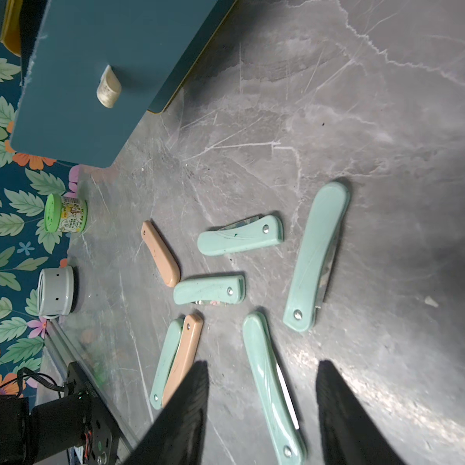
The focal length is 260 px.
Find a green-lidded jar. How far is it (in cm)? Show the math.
Pixel: (65, 210)
Opposite edges: (44, 212), (86, 214)
Size in pixels = √((86 − 44)² + (214 − 212)²) = 42 px
True size ≈ 8.1 cm
Distance from the camera = focal length × true size / size in pixels = 260 × 8.1 / 42 = 50.1 cm
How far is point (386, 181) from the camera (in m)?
0.156
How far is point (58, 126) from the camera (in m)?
0.192
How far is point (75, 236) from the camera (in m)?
0.541
